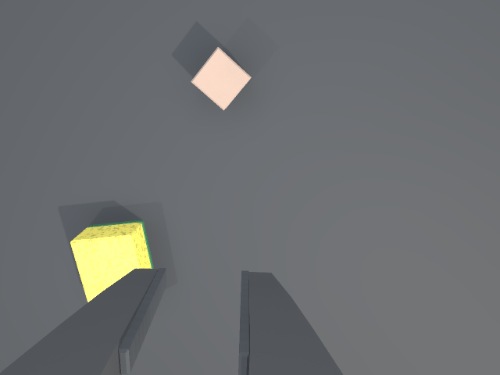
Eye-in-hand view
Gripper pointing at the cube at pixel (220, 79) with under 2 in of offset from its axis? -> no
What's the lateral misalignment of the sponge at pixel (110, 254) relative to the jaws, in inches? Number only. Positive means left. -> 4.6
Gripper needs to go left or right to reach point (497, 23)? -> right
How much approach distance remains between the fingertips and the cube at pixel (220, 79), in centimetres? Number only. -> 20.2
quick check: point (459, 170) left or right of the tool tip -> right
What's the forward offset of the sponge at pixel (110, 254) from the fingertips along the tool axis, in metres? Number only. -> 0.202
